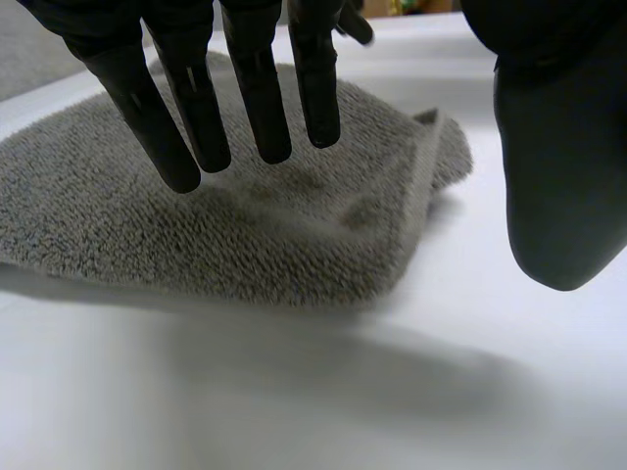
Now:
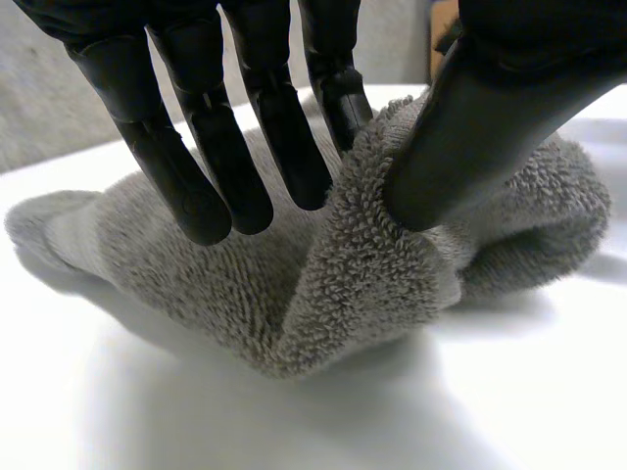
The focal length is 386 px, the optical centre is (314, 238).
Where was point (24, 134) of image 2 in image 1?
out of view
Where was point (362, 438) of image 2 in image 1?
[255, 352]
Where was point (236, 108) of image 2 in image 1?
hidden
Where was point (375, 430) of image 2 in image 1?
[265, 344]
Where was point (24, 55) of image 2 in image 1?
out of view
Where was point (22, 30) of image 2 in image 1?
out of view
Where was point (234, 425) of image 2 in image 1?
[140, 370]
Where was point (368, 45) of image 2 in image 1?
out of view
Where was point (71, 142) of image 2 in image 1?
out of view
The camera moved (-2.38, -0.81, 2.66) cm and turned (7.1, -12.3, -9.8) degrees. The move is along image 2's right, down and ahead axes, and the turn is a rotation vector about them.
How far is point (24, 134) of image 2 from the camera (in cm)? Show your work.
Match in image 1: out of view, so can't triangulate
Estimated depth ≈ 57.4 cm
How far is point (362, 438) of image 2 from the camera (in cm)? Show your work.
Match in image 1: (255, 352)
Lens distortion: small
With the camera's turn undone = (255, 352) rotated by (-7.1, 12.3, 9.8) degrees = (314, 399)
Parallax in x = 314 - 362 = -48 px
Pixels from centre = 314 - 314 = 0 px
Depth = (focal length * move right - pixels from centre * move ahead) / parallax = (386 * (-2.38) - 0 * 2.66) / (-48) = (-918.68 - 0) / (-48) = -918.68 / (-48) = 19.1 cm
